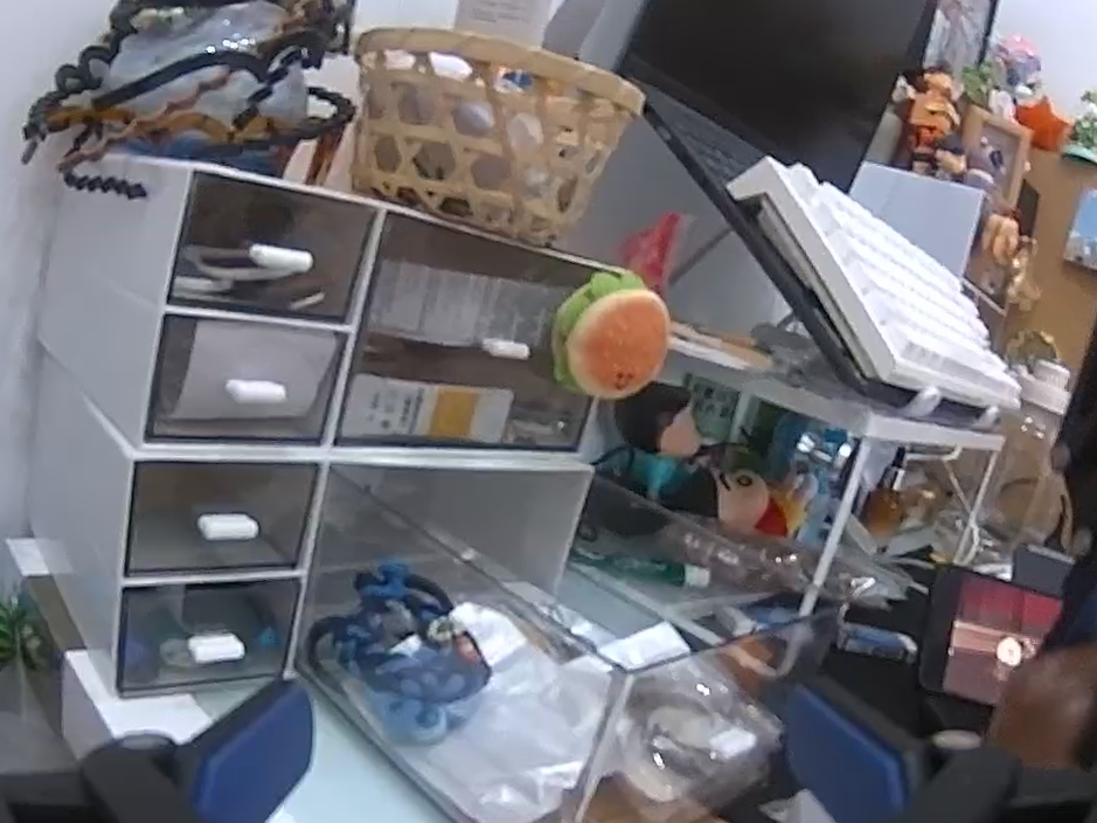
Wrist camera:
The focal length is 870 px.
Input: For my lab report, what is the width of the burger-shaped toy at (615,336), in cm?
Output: 5.4cm
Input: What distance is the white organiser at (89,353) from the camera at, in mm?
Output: 280mm
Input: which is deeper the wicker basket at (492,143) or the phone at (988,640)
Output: The phone
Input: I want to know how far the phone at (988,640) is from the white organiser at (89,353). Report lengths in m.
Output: 0.463m
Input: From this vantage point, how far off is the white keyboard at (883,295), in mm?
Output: 392mm
